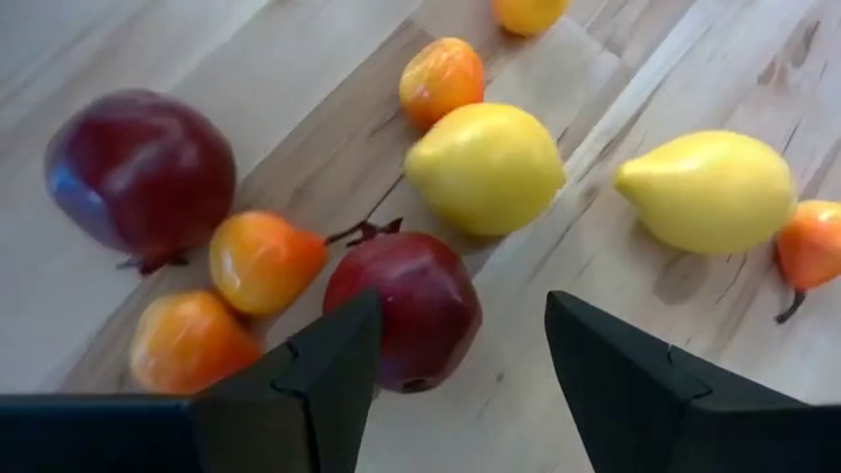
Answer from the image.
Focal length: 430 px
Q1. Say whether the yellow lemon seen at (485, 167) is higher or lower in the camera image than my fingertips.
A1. Higher

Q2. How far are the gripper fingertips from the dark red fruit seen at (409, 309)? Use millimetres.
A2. About 14 millimetres

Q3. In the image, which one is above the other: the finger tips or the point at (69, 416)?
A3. The finger tips

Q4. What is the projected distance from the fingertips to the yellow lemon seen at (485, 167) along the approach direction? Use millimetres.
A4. About 31 millimetres

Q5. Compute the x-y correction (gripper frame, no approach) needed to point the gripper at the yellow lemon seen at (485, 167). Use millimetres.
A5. Right by 8 millimetres / up by 32 millimetres

